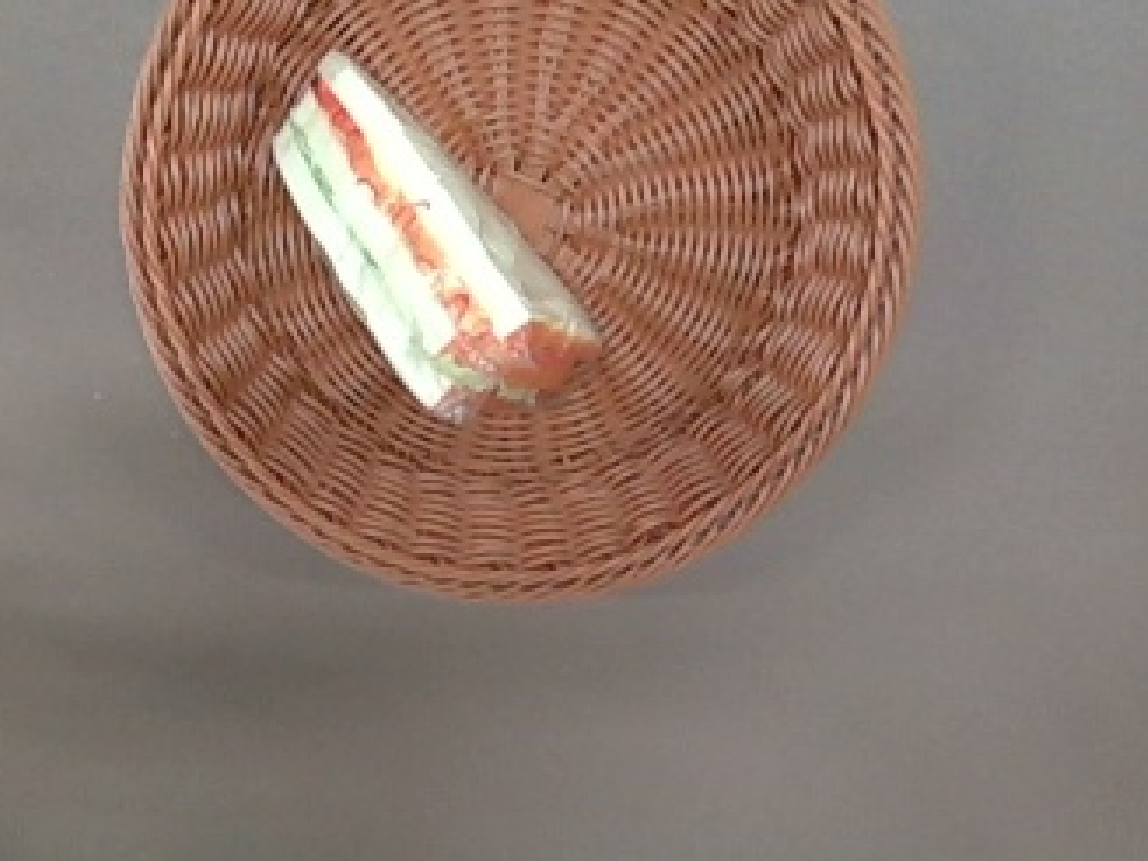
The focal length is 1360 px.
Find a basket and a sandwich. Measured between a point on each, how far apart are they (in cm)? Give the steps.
Basket: at (523, 183), depth ≈ 52.5 cm
Sandwich: at (425, 243), depth ≈ 45.8 cm
Offset across the image ≈ 5.5 cm
Depth offset = 52.5 - 45.8 = 6.7 cm
Total distance = √(offset across the image² + depth offset²) = √(5.5² + 6.7²) = 8.7 cm
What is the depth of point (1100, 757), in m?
0.627
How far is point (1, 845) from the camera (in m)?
0.662
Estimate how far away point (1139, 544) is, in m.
0.590
